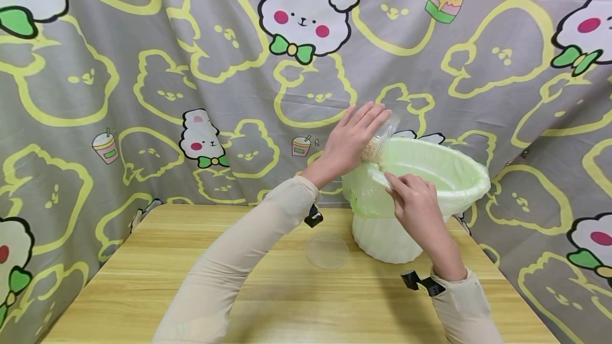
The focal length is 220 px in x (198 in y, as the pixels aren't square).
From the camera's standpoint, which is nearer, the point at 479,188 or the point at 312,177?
the point at 312,177

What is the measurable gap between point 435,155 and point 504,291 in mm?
394

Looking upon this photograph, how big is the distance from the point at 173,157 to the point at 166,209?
0.674 feet

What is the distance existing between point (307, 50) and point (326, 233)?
53.4 centimetres

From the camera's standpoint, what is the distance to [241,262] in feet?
1.00

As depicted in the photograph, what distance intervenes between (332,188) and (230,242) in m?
0.46

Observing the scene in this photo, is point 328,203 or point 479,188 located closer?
point 479,188

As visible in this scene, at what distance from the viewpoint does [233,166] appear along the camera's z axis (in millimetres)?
623

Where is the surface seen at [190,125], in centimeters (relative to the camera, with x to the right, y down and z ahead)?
(-30.3, -13.8, 58.5)

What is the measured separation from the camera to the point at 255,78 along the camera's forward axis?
1.744ft

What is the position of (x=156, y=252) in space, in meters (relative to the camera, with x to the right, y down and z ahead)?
(-0.388, 0.230, 0.575)

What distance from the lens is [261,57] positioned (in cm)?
49.1

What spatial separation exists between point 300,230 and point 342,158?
38.8cm

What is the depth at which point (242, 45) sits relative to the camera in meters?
0.48

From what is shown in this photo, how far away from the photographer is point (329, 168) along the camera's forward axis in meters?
0.37

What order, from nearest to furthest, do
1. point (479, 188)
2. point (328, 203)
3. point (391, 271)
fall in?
point (479, 188) → point (391, 271) → point (328, 203)

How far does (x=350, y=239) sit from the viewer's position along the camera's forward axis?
25.04 inches

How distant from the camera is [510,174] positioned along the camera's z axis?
575 mm

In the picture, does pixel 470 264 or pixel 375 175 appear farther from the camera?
pixel 470 264

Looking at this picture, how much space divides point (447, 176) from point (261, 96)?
20.29 inches

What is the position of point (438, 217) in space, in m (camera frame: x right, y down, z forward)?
(0.205, 0.077, 0.343)

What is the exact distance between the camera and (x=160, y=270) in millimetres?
533

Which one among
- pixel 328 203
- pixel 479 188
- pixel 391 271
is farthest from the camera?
pixel 328 203
